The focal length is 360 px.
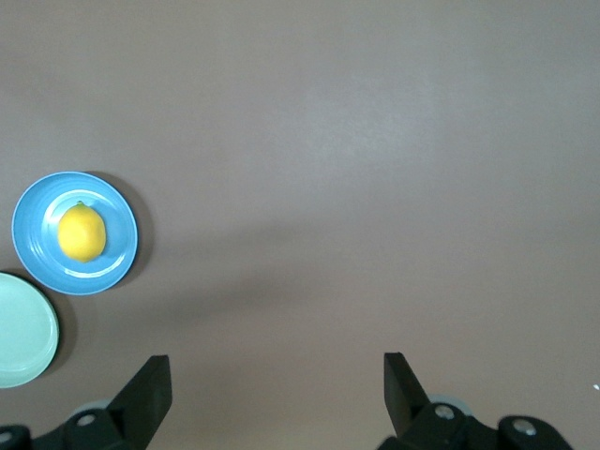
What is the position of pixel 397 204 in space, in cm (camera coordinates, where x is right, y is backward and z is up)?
(15.1, -58.0, 3.5)

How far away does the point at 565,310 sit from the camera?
60.0 cm

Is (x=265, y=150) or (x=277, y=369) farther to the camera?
(x=277, y=369)

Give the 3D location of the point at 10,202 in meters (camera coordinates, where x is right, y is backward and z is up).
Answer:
(-0.476, -0.586, 0.038)

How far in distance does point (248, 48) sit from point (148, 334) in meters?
0.493

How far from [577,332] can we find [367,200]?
424mm

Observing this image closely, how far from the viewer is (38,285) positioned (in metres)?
0.604

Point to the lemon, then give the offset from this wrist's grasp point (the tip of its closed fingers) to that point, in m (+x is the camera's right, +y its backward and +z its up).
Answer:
[82, 233], offset (-0.314, -0.368, 0.049)

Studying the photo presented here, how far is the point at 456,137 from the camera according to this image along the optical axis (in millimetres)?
565

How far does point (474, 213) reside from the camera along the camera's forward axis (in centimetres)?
58.0

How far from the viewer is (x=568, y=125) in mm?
560

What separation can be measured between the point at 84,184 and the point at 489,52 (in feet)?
2.167

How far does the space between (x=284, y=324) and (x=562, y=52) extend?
0.608 metres

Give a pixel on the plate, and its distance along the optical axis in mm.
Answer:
(33,253), 583 mm

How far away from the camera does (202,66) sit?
55.5cm

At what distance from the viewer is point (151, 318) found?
610 millimetres

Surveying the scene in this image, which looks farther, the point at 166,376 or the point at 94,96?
the point at 94,96

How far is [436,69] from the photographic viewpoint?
0.552 m

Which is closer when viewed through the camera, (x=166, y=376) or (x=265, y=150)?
(x=166, y=376)
